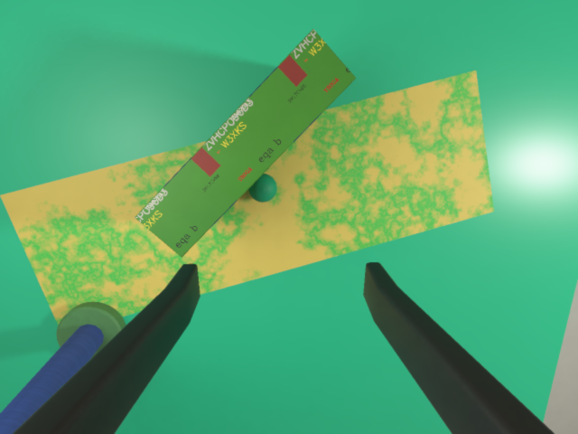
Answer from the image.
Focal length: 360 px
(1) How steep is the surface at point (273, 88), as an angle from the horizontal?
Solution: ~0 degrees
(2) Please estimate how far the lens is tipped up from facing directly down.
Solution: ~13 degrees
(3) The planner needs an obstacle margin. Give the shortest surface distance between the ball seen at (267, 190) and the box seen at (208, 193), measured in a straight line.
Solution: ~0.006 metres
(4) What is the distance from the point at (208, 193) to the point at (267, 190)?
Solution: ~0.153 metres
